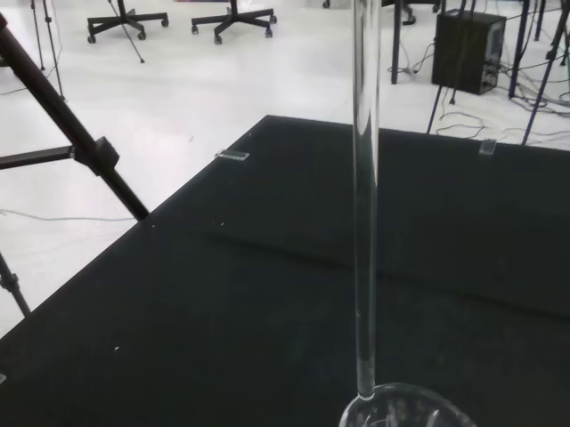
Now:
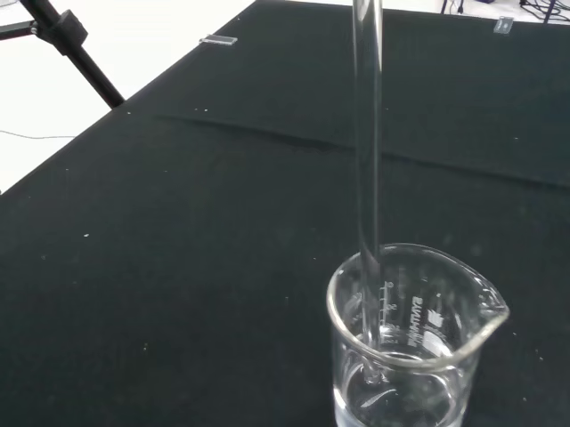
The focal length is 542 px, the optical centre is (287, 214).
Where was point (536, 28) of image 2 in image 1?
[517, 151]
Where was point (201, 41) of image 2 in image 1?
[217, 155]
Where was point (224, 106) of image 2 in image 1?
[238, 221]
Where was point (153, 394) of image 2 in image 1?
out of view
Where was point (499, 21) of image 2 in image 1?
[483, 143]
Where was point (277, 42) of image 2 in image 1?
[285, 159]
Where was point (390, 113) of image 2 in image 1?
[387, 232]
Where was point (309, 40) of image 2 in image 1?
[313, 158]
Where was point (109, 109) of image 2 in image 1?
[136, 222]
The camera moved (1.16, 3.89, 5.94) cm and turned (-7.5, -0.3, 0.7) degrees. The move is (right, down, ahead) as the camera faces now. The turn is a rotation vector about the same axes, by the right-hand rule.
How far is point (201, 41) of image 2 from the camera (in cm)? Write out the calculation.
Match in image 1: (217, 155)
Lens distortion: small
With the camera's turn undone = (217, 155) rotated by (7.5, 0.3, -0.7) degrees = (217, 83)
Parallax in y = 83 - 41 = 42 px
Pixels from centre = 83 - 214 = -131 px
Depth = (focal length × move down - pixels from centre × move ahead) / parallax = (542 × 3.89 - (-131) × 5.94) / 42 = (2108.38 - (-778.14)) / 42 = 2886.52 / 42 = 68.7 cm
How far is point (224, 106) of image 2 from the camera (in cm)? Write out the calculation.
Match in image 1: (238, 221)
Lens distortion: small
With the camera's turn undone = (238, 221) rotated by (7.5, 0.3, -0.7) degrees = (240, 150)
Parallax in y = 150 - 106 = 44 px
Pixels from centre = 150 - 214 = -64 px
Depth = (focal length × move down - pixels from centre × move ahead) / parallax = (542 × 3.89 - (-64) × 5.94) / 44 = (2108.38 - (-380.16)) / 44 = 2488.54 / 44 = 56.6 cm
